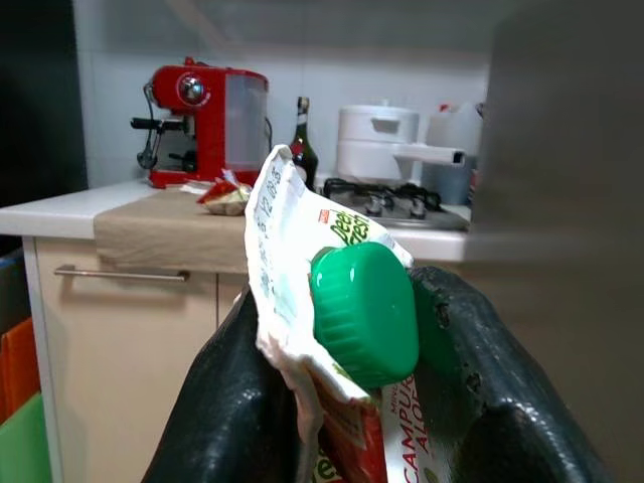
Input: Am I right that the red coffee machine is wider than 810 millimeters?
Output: No.
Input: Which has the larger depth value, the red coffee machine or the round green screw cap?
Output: The red coffee machine.
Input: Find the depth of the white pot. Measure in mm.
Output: 882 millimeters.
